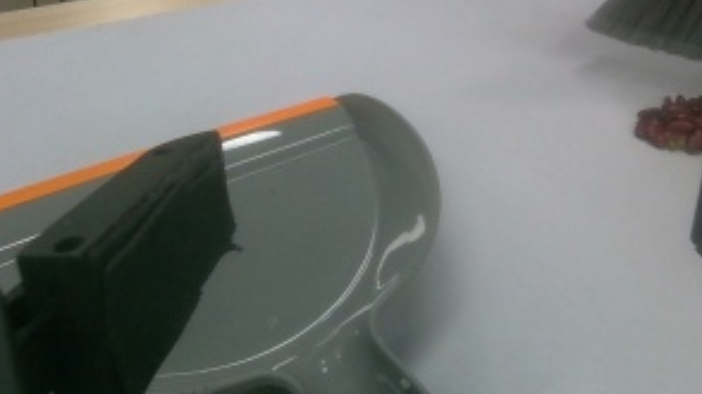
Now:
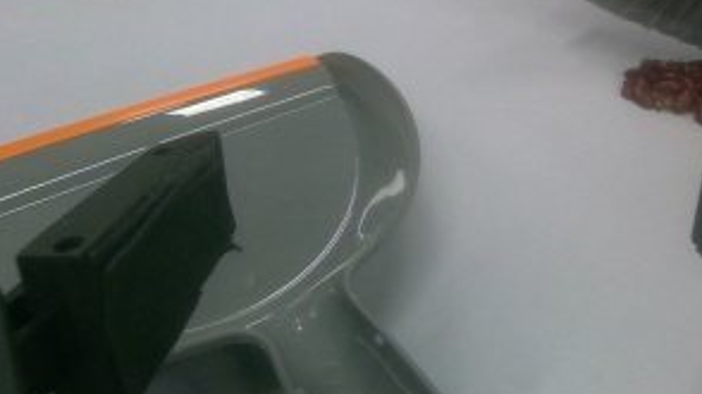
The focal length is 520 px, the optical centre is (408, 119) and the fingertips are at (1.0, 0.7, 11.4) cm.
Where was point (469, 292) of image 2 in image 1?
[490, 335]
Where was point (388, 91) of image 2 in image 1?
[406, 133]
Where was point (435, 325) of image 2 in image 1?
[459, 369]
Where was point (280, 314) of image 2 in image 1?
[305, 355]
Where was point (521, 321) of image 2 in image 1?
[542, 362]
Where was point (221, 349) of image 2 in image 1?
[249, 391]
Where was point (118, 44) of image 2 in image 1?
[142, 86]
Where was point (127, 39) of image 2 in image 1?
[151, 81]
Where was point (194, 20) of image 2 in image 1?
[215, 62]
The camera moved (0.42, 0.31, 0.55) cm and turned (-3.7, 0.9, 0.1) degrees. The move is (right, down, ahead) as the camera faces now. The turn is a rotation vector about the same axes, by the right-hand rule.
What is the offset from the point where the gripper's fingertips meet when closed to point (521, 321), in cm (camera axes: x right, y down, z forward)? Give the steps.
Same point in image 1: (542, 362)
Lens distortion: small
With the camera's turn undone = (542, 362) rotated by (3.7, -0.9, -0.1) degrees = (530, 321)
Shift in x = 530 - 521 = 9 px, too small to triangulate
Estimated depth ≈ 17.6 cm
Right of the camera = (x - centre x) × depth / focal length = (521 - 408) × 17.6 / 520 = 3.8 cm
Down from the camera = (y - centre y) × depth / focal length = (321 - 119) × 17.6 / 520 = 6.8 cm
From the fingertips = (right, down, depth) - fingertips = (3.8, 6.8, 17.6) - (1.0, 0.7, 11.4) = (2.8, 6.1, 6.2) cm
Between the fingers? no
